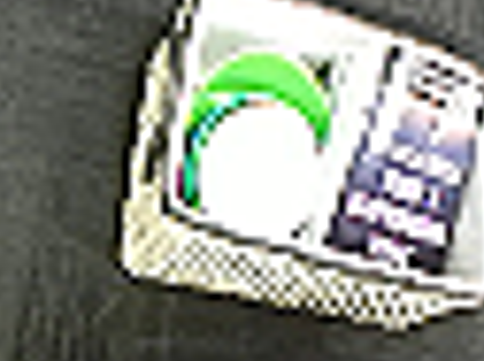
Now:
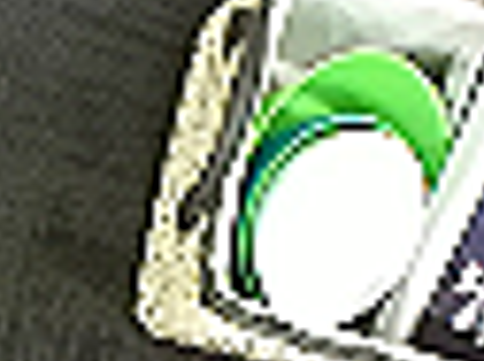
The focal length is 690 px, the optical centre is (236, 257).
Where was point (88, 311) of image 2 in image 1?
[85, 261]
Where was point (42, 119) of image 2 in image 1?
[43, 127]
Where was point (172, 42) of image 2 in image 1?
[130, 69]
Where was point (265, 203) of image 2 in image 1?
[202, 156]
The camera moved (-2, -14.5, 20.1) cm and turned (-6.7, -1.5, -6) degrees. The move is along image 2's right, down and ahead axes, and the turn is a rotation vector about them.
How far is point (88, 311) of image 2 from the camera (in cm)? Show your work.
Same point in image 1: (85, 261)
Lens distortion: small
Without the rotation = (85, 261) rotated by (6.7, 1.5, 6) degrees = (107, 165)
Shift in y = 165 − 311 = -146 px
Pixels from centre = 165 − 257 = -92 px
Depth = (focal length × move down − pixels from centre × move ahead) / shift = (690 × (-14.5) − (-92) × 20.1) / (-146) = (-10005 − (-1849.2)) / (-146) = -8155.8 / (-146) = 55.9 cm
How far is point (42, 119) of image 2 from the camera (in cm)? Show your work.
Same point in image 1: (43, 127)
Lens distortion: small
Without the rotation = (43, 127) rotated by (6.7, 1.5, 6) degrees = (76, 23)
Shift in y = 23 − 119 = -96 px
Pixels from centre = 23 − 257 = -234 px
Depth = (focal length × move down − pixels from centre × move ahead) / shift = (690 × (-14.5) − (-234) × 20.1) / (-96) = (-10005 − (-4703.4)) / (-96) = -5301.6 / (-96) = 55.2 cm
